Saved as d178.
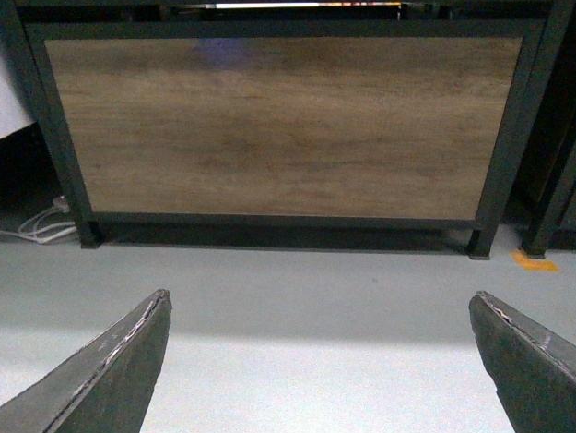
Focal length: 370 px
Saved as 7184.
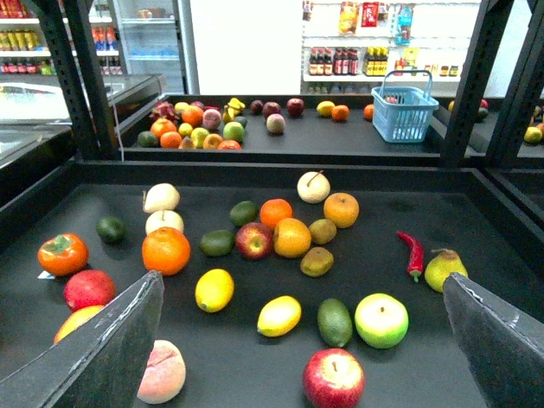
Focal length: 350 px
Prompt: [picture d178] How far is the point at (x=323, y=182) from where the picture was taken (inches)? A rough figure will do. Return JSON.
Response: {"answer_in": 35}

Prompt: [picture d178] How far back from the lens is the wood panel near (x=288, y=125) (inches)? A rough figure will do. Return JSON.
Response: {"answer_in": 32}

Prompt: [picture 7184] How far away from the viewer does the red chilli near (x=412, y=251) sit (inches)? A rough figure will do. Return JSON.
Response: {"answer_in": 29}

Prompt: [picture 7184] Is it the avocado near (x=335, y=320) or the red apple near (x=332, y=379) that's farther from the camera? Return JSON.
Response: {"answer": "avocado"}

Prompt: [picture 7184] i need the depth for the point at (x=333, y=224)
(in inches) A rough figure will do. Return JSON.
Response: {"answer_in": 32}

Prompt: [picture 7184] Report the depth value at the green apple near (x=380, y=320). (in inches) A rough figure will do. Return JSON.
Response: {"answer_in": 21}

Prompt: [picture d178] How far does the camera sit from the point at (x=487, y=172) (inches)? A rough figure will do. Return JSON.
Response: {"answer_in": 33}

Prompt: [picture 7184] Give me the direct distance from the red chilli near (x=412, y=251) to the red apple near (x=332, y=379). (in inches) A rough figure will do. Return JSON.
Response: {"answer_in": 15}

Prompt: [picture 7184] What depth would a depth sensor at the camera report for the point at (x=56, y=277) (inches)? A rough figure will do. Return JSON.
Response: {"answer_in": 28}

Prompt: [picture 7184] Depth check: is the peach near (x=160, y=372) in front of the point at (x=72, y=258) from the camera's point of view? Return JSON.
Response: {"answer": true}

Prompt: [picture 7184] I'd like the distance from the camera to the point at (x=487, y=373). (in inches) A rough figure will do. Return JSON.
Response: {"answer_in": 3}

